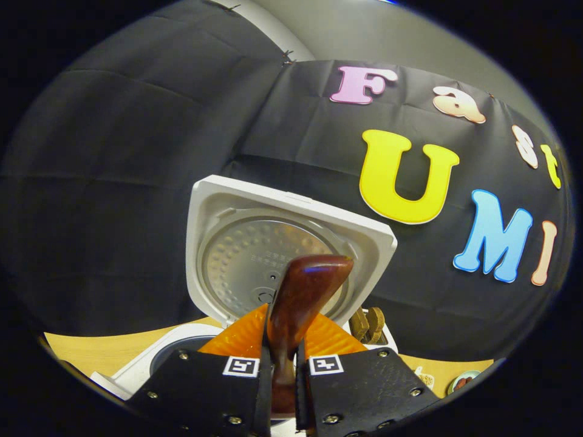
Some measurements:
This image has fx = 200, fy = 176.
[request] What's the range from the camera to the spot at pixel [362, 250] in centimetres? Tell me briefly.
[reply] Around 19.2 cm.
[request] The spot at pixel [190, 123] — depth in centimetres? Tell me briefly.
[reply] The depth is 66.2 cm.
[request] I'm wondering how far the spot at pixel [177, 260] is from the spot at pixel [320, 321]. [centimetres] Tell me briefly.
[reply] That's roughly 77.4 cm.
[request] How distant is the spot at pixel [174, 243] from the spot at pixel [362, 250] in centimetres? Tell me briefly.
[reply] approx 75.4 cm
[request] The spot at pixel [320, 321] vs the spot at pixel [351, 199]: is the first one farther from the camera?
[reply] nope
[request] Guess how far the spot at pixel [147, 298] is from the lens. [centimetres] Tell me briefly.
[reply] Close to 68.6 cm.
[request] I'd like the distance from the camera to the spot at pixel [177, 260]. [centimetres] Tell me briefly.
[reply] About 69.7 cm from the camera.
